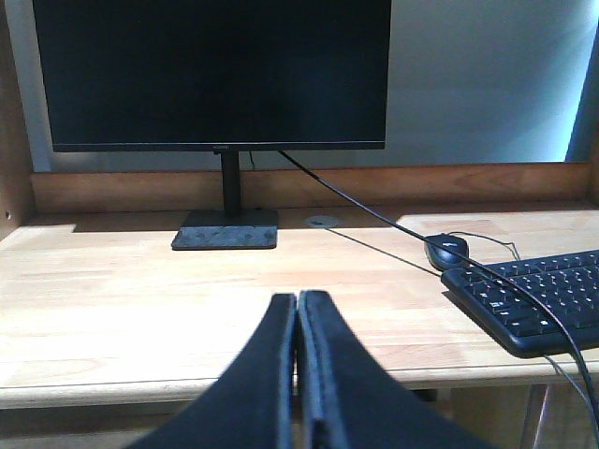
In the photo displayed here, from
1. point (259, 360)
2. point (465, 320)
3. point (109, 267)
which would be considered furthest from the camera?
point (109, 267)

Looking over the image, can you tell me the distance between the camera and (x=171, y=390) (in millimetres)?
463

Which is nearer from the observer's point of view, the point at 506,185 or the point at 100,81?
the point at 100,81

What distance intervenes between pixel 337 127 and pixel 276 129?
0.10 m

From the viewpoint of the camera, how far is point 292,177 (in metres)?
0.96

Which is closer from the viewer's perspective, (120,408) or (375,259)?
(120,408)

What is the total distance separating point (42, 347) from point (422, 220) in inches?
26.35

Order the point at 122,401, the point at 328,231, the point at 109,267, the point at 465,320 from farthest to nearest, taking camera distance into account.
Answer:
the point at 328,231, the point at 109,267, the point at 465,320, the point at 122,401

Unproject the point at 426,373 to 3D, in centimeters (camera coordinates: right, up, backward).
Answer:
(12.8, -17.2, -48.9)

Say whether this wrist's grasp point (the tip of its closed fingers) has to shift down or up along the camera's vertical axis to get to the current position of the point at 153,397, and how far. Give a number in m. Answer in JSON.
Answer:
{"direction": "down", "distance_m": 0.157}

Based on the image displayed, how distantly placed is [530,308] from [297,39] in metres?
0.51

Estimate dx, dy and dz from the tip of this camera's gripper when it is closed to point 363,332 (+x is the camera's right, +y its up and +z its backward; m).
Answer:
(0.071, -0.116, -0.431)

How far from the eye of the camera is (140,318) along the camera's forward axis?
575mm

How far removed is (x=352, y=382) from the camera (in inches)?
2.99

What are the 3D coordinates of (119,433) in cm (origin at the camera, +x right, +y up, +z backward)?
(-19.3, -23.6, -49.0)

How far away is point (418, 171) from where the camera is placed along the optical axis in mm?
983

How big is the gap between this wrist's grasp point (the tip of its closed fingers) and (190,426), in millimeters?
60

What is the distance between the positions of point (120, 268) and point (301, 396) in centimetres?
65.5

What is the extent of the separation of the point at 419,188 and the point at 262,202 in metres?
0.34

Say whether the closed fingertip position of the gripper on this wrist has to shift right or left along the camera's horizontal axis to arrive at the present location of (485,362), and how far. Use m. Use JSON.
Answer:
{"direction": "right", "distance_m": 0.195}

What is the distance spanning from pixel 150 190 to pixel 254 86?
341 mm

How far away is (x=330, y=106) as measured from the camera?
76.5 cm

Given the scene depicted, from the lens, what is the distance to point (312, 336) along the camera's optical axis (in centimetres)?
9.3

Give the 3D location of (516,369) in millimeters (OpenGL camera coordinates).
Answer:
(226, -171, -501)

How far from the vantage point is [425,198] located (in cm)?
100.3

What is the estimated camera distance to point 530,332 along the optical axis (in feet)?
1.71
